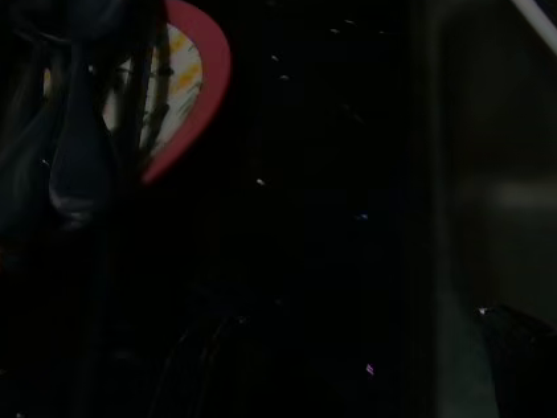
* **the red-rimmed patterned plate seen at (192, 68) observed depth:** 0.224 meters.
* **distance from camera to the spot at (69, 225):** 0.168 meters.
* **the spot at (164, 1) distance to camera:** 0.260 meters.
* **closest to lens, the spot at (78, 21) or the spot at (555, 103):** The spot at (78, 21).
